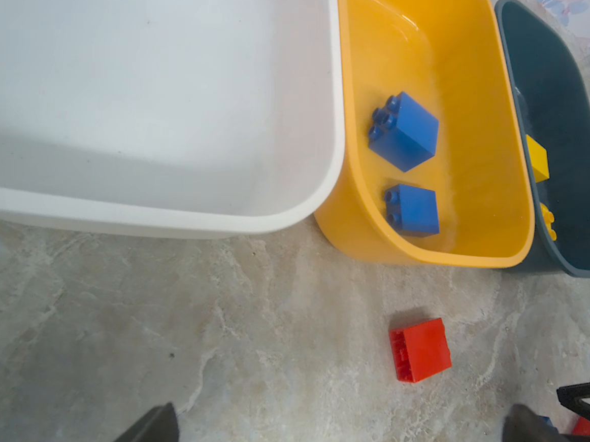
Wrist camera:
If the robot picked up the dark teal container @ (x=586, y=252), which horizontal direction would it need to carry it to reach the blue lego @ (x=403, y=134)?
left
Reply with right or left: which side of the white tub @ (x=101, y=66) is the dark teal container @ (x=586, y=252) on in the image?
right
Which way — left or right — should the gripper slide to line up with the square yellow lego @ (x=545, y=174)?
right
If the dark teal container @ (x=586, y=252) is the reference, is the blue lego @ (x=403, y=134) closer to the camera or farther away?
closer
